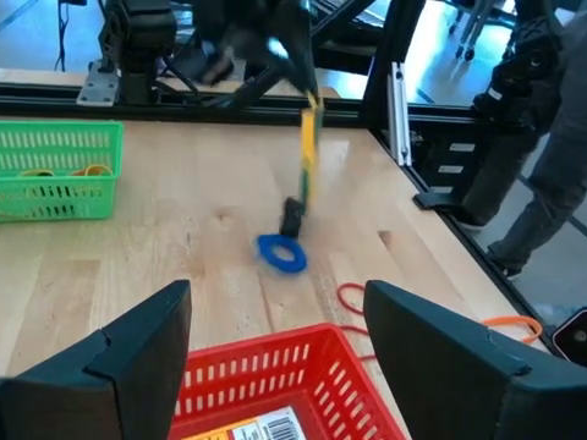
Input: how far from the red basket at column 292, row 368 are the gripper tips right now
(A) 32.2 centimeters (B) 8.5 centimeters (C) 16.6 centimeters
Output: C
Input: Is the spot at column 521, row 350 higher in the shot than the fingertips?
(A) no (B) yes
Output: A
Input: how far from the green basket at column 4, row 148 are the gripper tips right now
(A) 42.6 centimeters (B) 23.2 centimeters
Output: A
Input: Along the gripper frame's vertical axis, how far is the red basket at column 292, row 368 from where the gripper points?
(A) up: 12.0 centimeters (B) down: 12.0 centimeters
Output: B
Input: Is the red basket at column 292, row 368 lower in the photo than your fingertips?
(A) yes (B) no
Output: A
